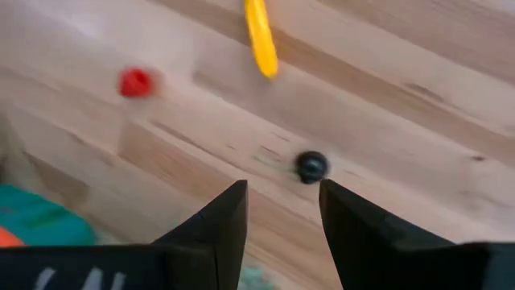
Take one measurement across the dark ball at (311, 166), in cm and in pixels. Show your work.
True size ≈ 2.2 cm
Edges: (297, 173), (326, 159)
Size in the image = √((326 - 297)² + (173 - 159)²) = 32 px
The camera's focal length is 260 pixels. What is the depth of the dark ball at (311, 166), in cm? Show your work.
Distance = focal length × true size / size in the image = 260 × 2.2 / 32 = 17.9 cm
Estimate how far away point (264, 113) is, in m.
0.20
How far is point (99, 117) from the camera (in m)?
0.23
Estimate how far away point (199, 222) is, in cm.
6.8
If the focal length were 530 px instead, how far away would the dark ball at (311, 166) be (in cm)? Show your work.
Distance = focal length × true size / size in the image = 530 × 2.2 / 32 = 36.4 cm
